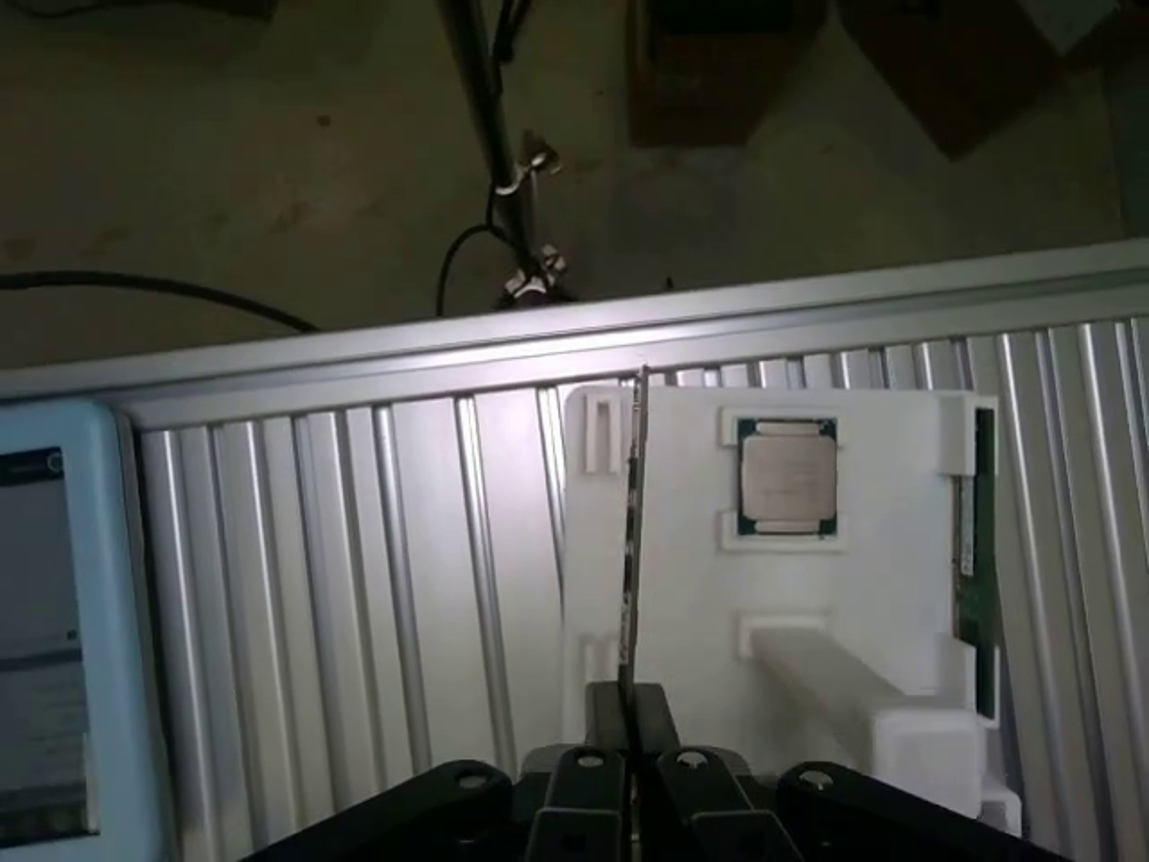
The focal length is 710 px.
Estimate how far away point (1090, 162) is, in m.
1.228
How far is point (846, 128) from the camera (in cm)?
123.3
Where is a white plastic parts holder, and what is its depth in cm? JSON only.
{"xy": [690, 595], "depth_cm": 32.7}
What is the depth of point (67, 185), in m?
1.227
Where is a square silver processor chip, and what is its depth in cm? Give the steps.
Position in the image: (789, 480)
Edge pixels: (787, 419), (787, 536)
Size in pixels = 536 − 419 = 117 px
Real size ≈ 5.3 cm
Distance from the camera = focal length × real size / size in pixels = 710 × 5.3 / 117 = 32.2 cm
